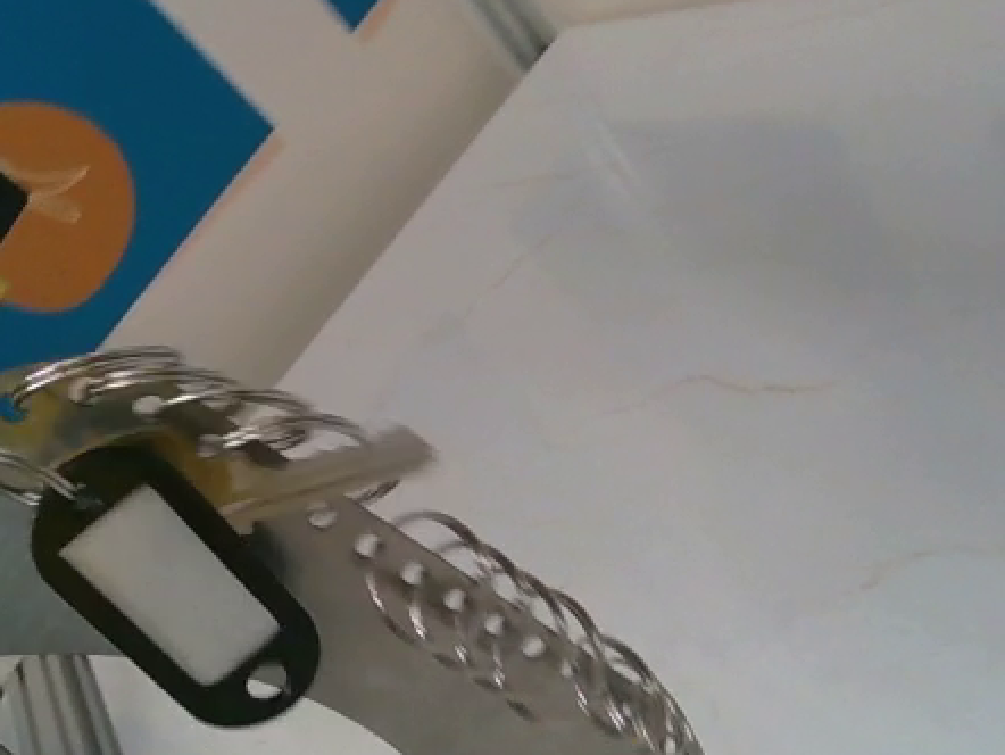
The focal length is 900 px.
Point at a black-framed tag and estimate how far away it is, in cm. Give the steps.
Position in the image: (146, 558)
Edge pixels: (116, 646), (233, 529)
Size in pixels = √((233 − 116)² + (646 − 529)²) = 165 px
Physical size ≈ 2.2 cm
Depth = focal length × physical size ÷ size in pixels = 900 × 2.2 ÷ 165 = 12.0 cm
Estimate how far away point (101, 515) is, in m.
0.117
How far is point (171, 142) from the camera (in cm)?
74.9
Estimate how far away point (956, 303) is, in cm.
38.6
